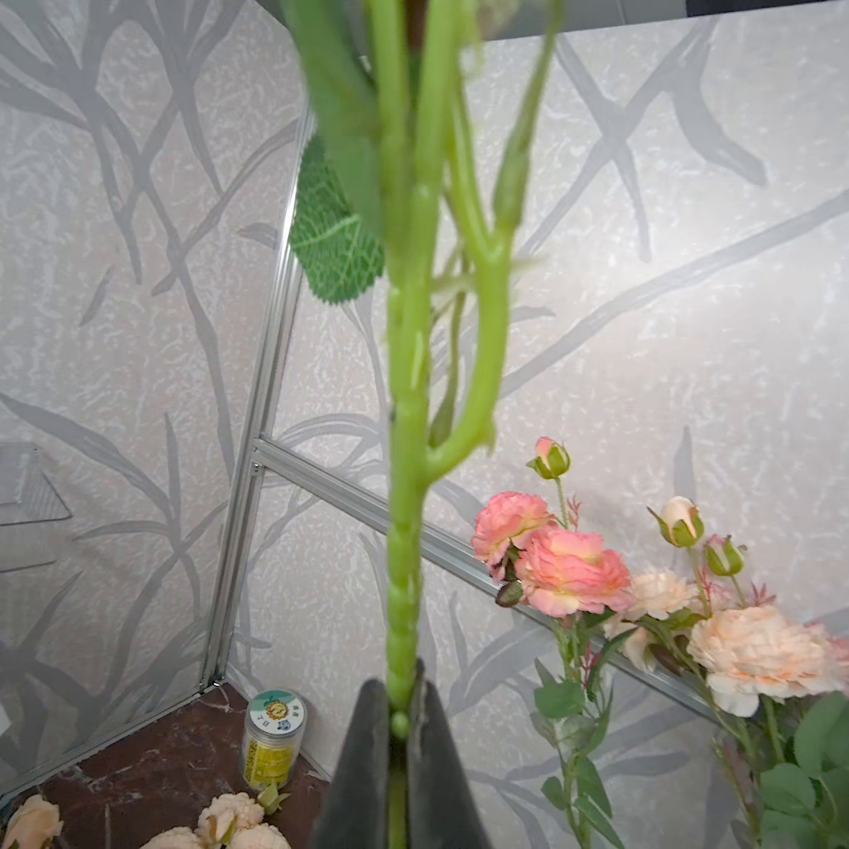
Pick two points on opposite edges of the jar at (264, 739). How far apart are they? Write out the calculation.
Actual size ≈ 7.6 cm
Edges: (243, 736), (299, 745)
Size in pixels = √((299 − 243)² + (745 − 736)²) = 57 px
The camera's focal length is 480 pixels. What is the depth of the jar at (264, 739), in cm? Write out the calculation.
Depth = focal length × actual size ÷ size in pixels = 480 × 7.6 ÷ 57 = 64.0 cm
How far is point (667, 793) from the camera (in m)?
0.481
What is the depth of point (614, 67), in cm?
48.5
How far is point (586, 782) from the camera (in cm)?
30.3
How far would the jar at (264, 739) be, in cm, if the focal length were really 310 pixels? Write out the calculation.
Depth = focal length × actual size ÷ size in pixels = 310 × 7.6 ÷ 57 = 41.3 cm
